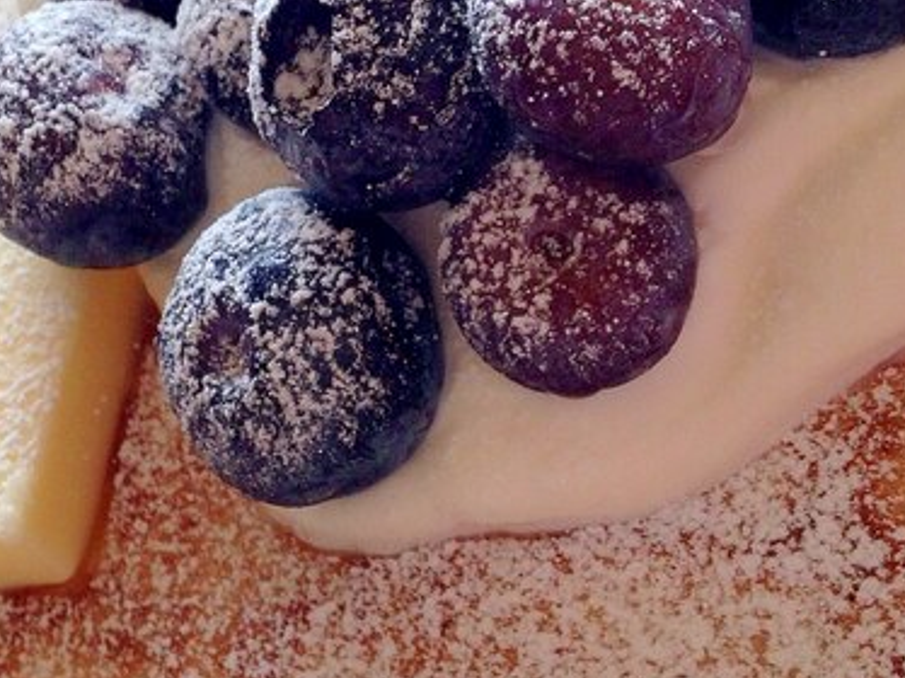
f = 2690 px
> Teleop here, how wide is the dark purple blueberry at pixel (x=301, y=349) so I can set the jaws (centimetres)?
Approx. 1.6 cm.
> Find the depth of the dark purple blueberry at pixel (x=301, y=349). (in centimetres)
Approx. 13.4 cm.
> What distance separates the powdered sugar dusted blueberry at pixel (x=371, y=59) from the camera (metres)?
Approx. 0.131 m.
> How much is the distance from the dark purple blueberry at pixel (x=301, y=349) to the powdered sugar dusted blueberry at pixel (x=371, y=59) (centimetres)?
Approx. 1.5 cm.
